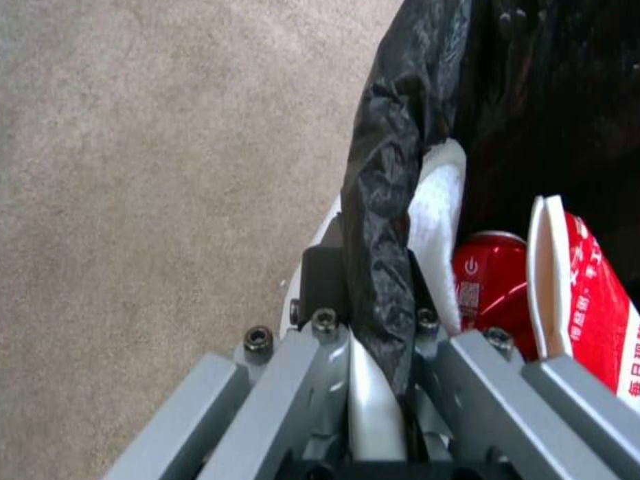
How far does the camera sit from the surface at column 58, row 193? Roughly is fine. 36 centimetres
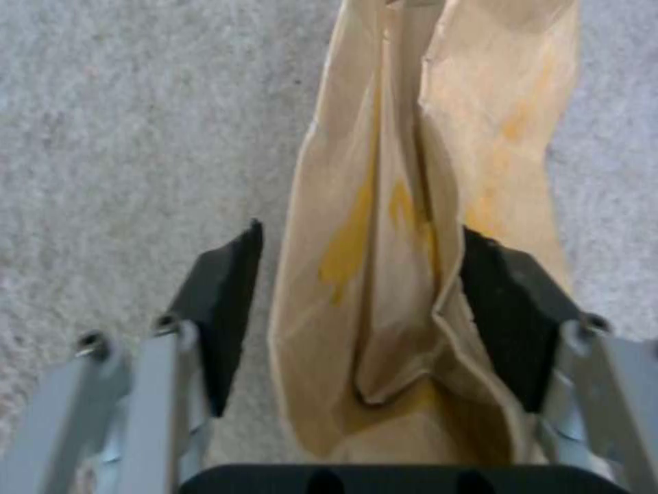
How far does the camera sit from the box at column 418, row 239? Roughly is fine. 13 centimetres
